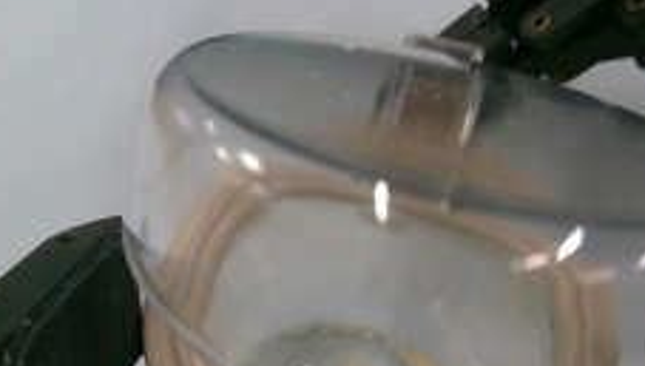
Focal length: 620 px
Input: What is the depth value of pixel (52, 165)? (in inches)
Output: 8.8in
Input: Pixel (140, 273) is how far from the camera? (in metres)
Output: 0.090m
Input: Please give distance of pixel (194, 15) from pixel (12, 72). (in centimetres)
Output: 7.8cm
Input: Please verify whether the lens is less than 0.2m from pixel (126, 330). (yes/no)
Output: Yes
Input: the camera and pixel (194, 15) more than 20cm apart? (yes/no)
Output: Yes
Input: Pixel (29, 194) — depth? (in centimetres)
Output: 21.4cm
